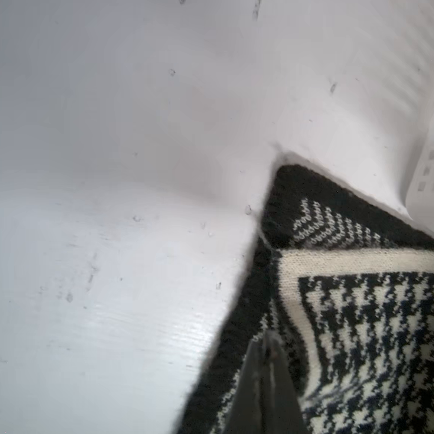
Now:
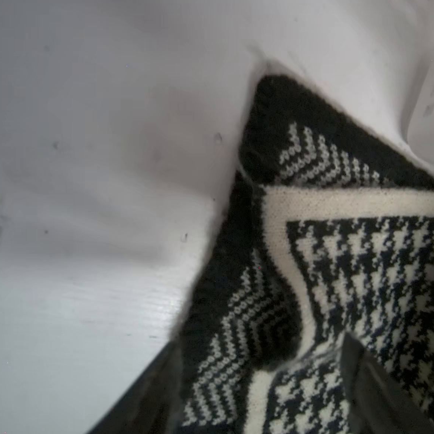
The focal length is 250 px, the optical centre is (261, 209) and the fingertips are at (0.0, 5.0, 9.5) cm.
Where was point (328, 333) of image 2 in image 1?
[332, 376]
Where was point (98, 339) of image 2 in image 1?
[148, 364]
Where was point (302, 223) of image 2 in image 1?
[311, 279]
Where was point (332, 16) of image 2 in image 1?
[338, 116]
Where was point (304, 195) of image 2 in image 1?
[313, 256]
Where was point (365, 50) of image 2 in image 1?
[367, 137]
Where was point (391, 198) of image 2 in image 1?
[390, 257]
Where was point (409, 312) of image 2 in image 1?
[414, 360]
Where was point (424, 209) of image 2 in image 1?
[423, 266]
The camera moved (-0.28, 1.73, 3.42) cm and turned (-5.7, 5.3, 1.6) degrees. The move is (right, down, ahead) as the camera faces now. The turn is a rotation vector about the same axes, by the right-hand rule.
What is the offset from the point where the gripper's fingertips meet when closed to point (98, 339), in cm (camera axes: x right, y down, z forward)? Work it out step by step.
In image 1: (148, 364)
Lens distortion: small
Without the rotation = (148, 364) rotated by (5.7, -5.3, -1.6) degrees = (130, 341)
Parallax in x = 130 - 98 = 32 px
Pixels from centre = 130 - 261 = -131 px
Depth = (focal length * move right - pixels from centre * move ahead) / parallax = (250 * (-0.28) - (-131) * 3.42) / 32 = (-70 - (-448.02)) / 32 = 378.02 / 32 = 11.8 cm
Right of the camera ~ -7.7 cm
Down from the camera ~ 5.8 cm
From the fingertips = (right, down, depth) - fingertips = (-7.7, 5.8, 11.8) - (0.0, 5.0, 9.5) = (-7.7, 0.8, 2.3) cm
Between the fingers? no
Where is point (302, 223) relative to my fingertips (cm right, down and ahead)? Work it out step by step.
In image 1: (311, 279)
Lens distortion: small, but non-square pixels can throw off triangulation
Depth ~ 13.3 cm
Right of the camera = (x - centre x) * depth / focal length = (302 - 261) * 13.3 / 250 = 2.2 cm
Down from the camera = (y - centre y) * depth / focal length = (223 - 209) * 13.3 / 250 = 0.7 cm
From the fingertips = (right, down, depth) - fingertips = (2.2, 0.7, 13.3) - (0.0, 5.0, 9.5) = (2.2, -4.3, 3.8) cm
Between the fingers? no
